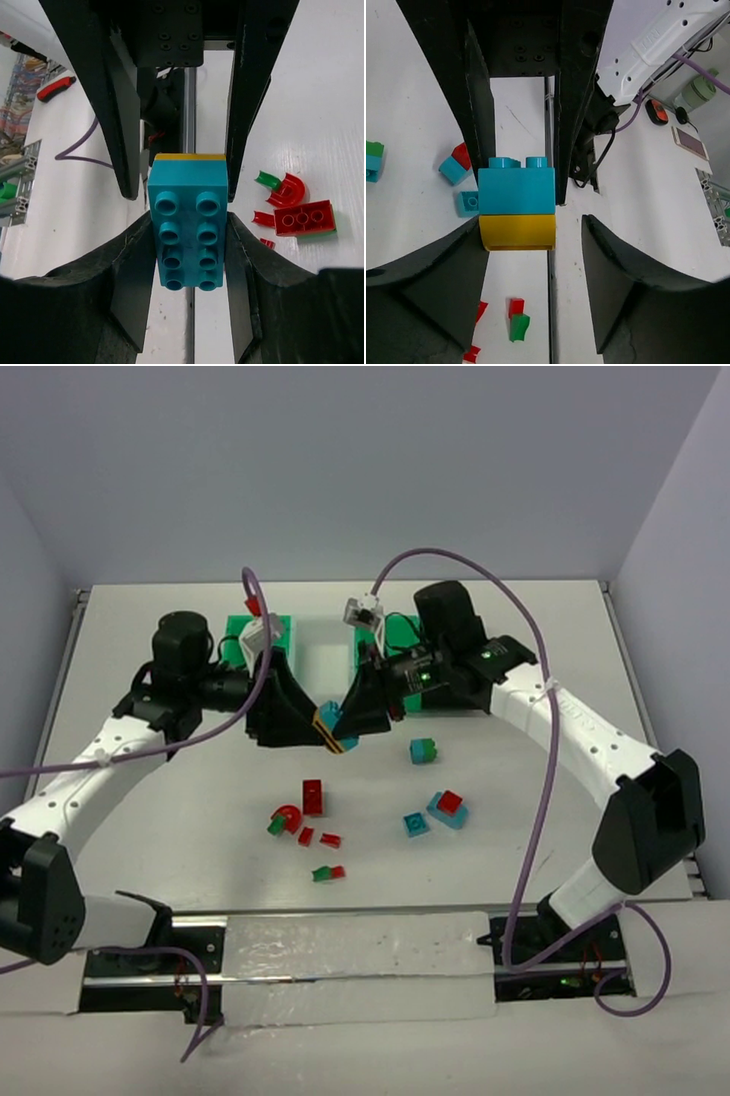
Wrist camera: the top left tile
<question>Would a 8cm slot accommodate the red bricks at column 304, row 218 widthwise?</question>
<answer>yes</answer>
<question>How long is it, the red bricks at column 304, row 218 in centimeters? Round it. Just the number.</question>
<answer>6</answer>
<question>Which sits in front relative to the camera, the red bricks at column 304, row 218 or the cyan-and-yellow brick at column 188, row 220?</question>
<answer>cyan-and-yellow brick</answer>
